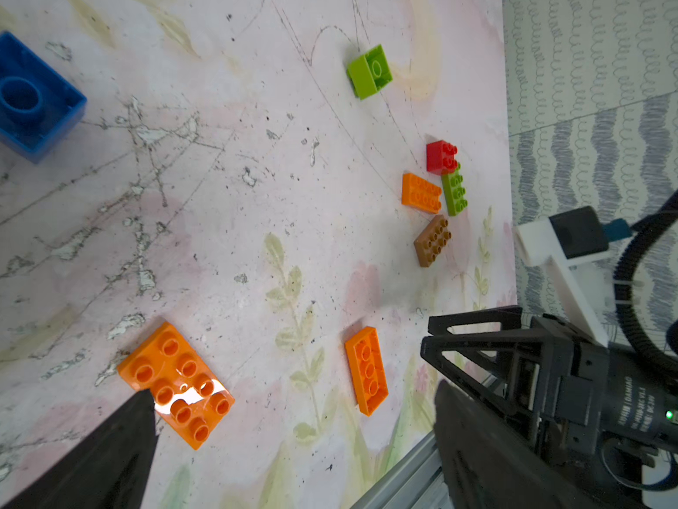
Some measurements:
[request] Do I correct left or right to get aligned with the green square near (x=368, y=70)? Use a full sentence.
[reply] Horizontally, the green square near (x=368, y=70) is offset from the gripper to the right.
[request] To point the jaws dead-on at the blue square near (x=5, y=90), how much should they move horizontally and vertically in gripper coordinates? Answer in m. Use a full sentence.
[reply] The alignment correction needed for the blue square near (x=5, y=90) in the end effector's frame is 0.113 m left and 0.085 m up.
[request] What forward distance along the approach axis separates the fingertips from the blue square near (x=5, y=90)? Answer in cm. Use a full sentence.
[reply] The gripper's remaining advance to be level with the blue square near (x=5, y=90) is 6.4 cm.
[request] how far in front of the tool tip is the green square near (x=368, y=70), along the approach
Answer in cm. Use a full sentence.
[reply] Looking down the gripper's axis, the fingertips are behind the green square near (x=368, y=70) by 22.5 cm.
